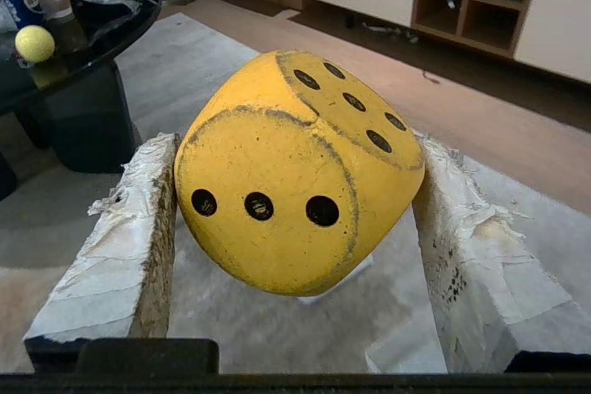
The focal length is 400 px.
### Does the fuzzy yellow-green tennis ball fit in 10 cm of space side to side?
yes

